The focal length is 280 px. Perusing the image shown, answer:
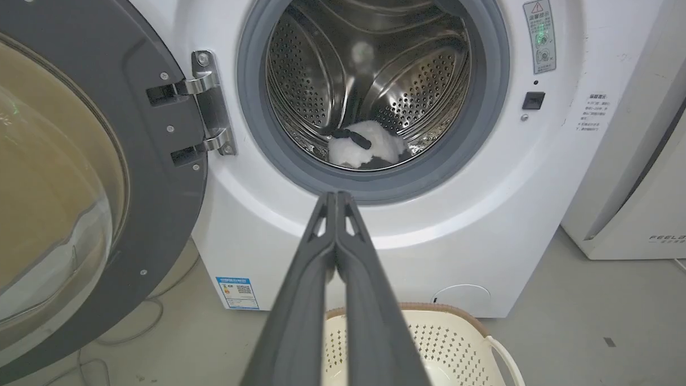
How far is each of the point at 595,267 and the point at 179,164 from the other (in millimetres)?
964

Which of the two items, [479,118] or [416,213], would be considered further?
[416,213]

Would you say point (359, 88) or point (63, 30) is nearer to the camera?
point (63, 30)

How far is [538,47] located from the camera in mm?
302

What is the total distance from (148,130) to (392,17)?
0.418 meters

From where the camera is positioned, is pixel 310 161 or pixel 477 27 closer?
pixel 477 27

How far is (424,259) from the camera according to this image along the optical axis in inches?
18.86

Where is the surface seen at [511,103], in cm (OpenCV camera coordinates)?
(21.4, -11.4, 34.3)

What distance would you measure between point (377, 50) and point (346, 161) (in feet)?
0.717

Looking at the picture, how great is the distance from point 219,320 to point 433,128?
61.7 cm

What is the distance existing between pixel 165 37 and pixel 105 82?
90mm

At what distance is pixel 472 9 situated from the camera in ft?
0.931

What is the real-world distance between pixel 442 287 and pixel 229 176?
0.427 meters

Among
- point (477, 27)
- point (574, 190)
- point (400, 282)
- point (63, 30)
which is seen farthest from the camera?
point (400, 282)

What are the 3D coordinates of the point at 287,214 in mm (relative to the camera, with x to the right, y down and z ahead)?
(-95, 38, 466)

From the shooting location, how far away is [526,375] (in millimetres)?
510

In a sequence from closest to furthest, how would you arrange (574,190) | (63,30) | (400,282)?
(63,30)
(574,190)
(400,282)

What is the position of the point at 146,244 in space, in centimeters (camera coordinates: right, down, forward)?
(-24.8, 6.5, 34.0)

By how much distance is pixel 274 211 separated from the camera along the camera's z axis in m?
0.461

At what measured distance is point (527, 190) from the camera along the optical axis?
38.8 cm

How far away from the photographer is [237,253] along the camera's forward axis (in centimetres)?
50.0

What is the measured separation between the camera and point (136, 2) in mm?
278

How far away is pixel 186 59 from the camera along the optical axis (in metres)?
0.324
